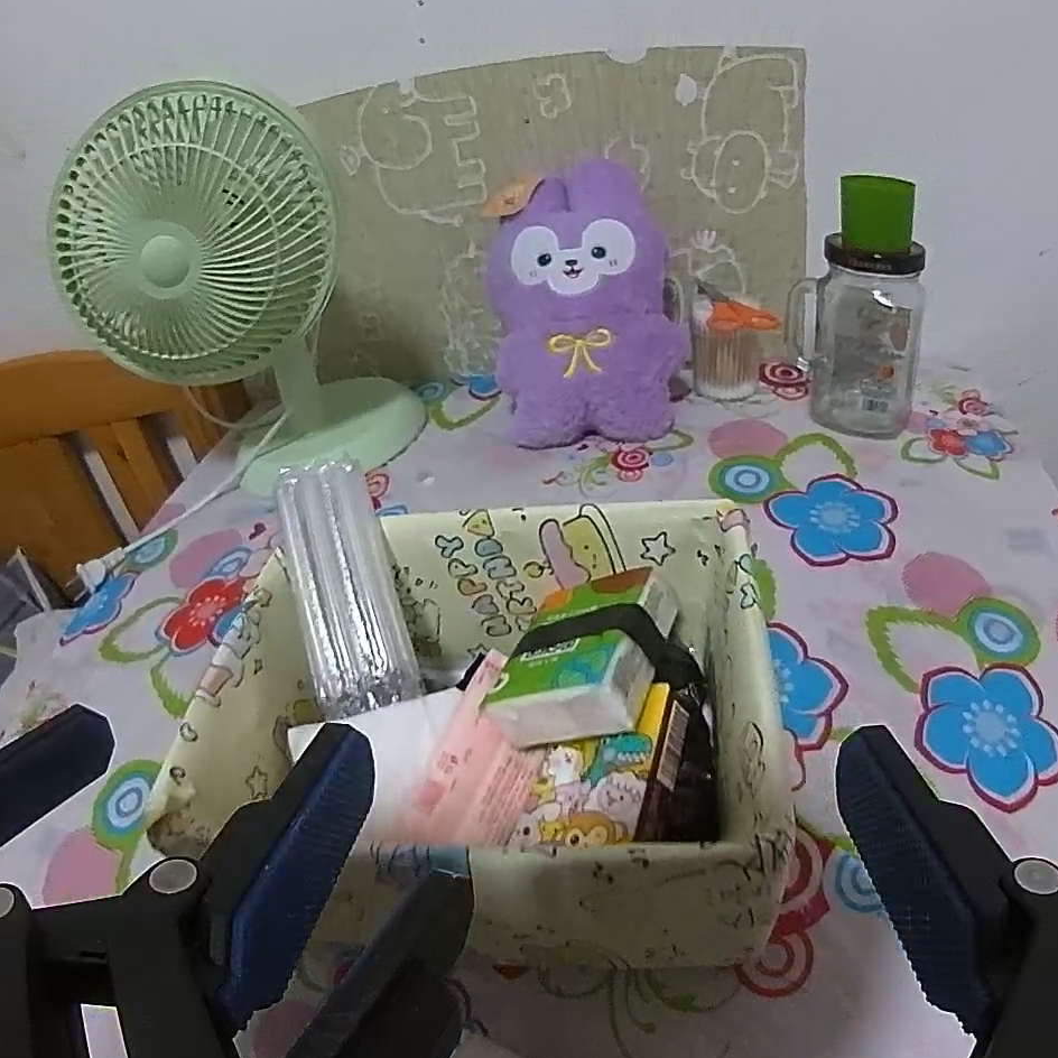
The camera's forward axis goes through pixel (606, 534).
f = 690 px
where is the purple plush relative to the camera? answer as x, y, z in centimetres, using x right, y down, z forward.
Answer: (-0.7, -13.8, 46.6)
